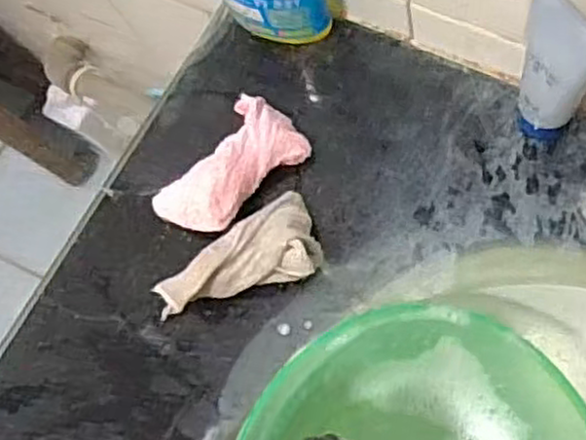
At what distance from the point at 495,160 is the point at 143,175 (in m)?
0.252

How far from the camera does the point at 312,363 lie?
427 mm

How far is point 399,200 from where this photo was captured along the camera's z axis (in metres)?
0.494

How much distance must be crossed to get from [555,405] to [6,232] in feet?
4.069

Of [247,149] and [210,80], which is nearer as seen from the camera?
[247,149]

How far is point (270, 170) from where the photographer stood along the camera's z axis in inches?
19.80

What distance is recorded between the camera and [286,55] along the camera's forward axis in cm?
54.7

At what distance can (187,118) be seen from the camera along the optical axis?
55.3 cm

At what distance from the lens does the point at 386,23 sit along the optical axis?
525 mm

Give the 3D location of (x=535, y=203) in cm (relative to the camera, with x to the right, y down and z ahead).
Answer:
(16.5, -1.1, 47.0)

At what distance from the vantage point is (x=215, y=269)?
472 mm

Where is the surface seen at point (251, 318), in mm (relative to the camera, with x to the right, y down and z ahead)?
(-24, 64, 500)

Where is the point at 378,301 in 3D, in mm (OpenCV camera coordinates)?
(57, 52, 471)

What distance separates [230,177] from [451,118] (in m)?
0.158

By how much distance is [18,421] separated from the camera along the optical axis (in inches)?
20.02

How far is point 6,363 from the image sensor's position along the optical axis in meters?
0.523

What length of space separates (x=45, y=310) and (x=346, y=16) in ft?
0.966

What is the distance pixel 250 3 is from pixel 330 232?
166 millimetres

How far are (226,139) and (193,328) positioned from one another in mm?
126
